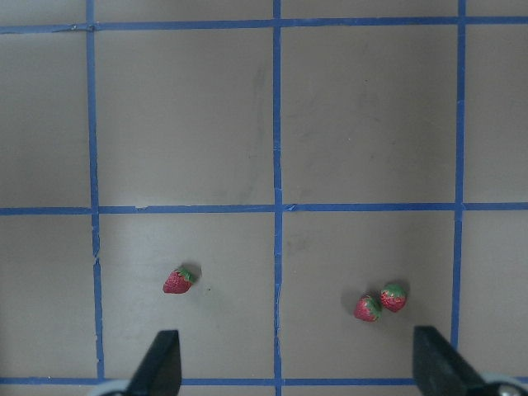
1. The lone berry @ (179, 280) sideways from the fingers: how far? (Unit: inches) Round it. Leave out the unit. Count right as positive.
-5
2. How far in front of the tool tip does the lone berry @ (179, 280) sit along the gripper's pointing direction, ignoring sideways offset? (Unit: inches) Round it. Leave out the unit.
12
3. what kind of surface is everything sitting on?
gray surface with blue grid lines
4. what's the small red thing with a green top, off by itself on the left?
a strawberry, maybe a toy one
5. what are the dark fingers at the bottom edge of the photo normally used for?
they're used for gripping and picking things up.
